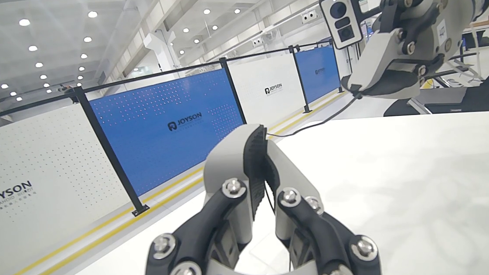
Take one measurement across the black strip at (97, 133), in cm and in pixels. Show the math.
Physical size: about 113.7 cm
Edges: (73, 90), (141, 212)
Size in pixels = sqrt((141 - 73)^2 + (212 - 90)^2) = 140 px
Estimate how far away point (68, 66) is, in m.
5.537
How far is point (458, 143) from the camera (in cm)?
36.9
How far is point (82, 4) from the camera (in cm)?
420.2
